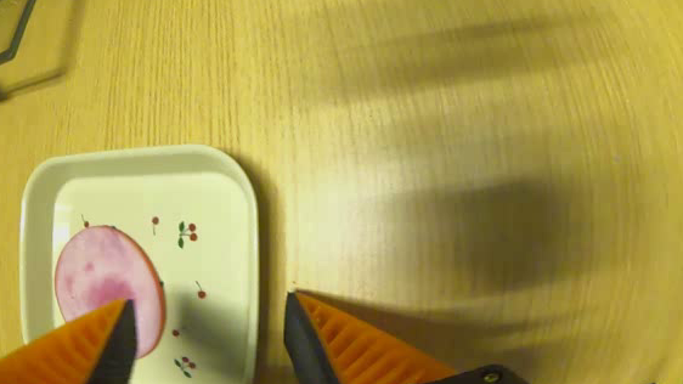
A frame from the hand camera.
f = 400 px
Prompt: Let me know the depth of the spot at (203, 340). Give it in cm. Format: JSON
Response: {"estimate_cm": 16.2}

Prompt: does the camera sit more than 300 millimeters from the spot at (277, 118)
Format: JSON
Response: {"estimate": false}

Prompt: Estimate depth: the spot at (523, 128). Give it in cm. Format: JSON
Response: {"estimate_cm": 15.0}

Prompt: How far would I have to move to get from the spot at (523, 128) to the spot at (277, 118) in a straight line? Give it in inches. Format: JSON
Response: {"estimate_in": 4.3}

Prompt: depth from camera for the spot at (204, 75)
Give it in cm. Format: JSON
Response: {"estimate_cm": 17.7}

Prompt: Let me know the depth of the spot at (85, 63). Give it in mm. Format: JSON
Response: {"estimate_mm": 196}

